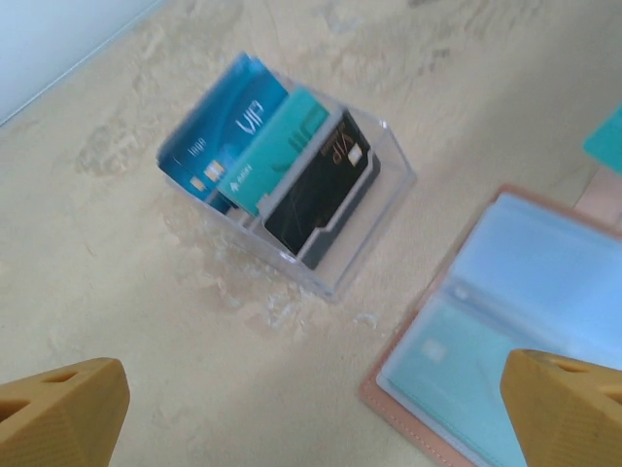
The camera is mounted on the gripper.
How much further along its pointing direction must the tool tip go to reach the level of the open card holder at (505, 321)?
Roughly 92 millimeters
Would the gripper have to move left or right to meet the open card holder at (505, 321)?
Right
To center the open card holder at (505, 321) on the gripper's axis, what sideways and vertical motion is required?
Right 105 millimeters; down 60 millimeters
